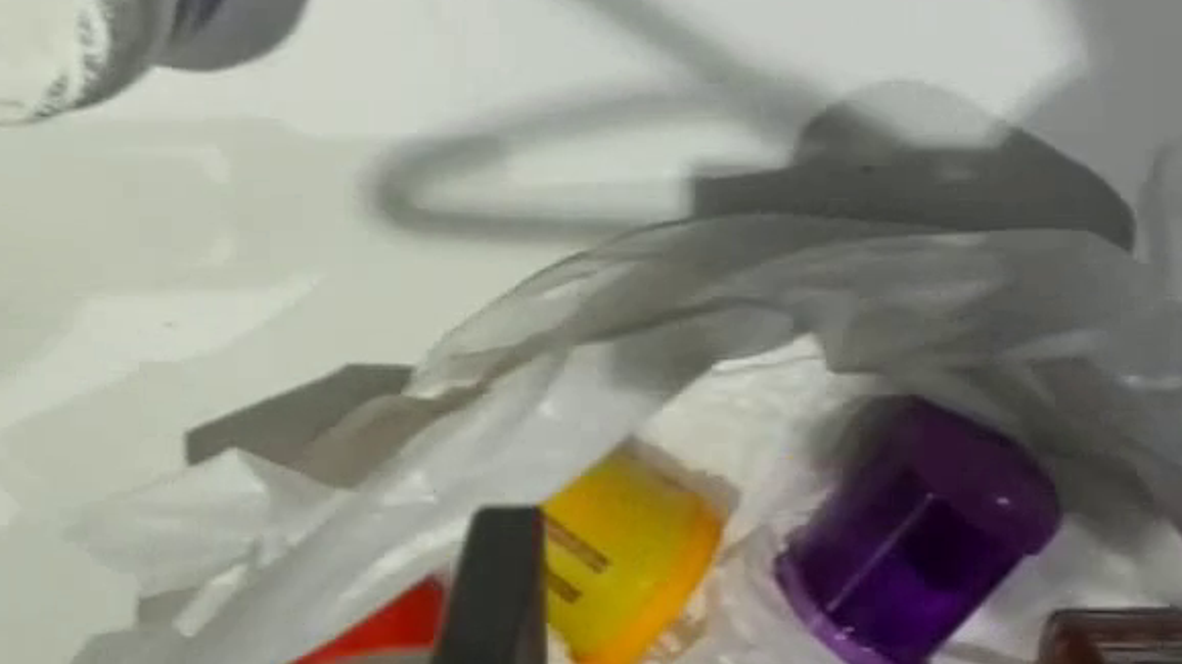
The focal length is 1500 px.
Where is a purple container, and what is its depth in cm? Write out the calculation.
Pixel: (927, 540)
Endpoints: (808, 631), (998, 433)
Size in the image = √((998 − 808)² + (631 − 433)²) = 274 px
Real size ≈ 6.4 cm
Depth = focal length × real size ÷ size in the image = 1500 × 6.4 ÷ 274 = 35.0 cm
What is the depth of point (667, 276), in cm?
34.6
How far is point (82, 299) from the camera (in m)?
0.353
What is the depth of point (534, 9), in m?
0.331
